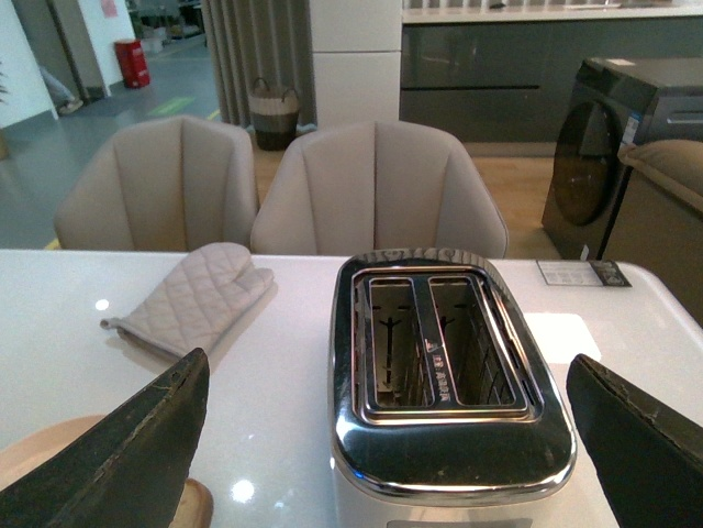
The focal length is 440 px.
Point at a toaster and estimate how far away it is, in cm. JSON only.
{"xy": [453, 433], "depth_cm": 26.0}
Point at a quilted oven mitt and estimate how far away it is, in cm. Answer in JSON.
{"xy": [215, 283], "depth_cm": 68.7}
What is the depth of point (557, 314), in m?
0.658
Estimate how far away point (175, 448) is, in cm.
8.3
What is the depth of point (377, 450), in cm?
25.4
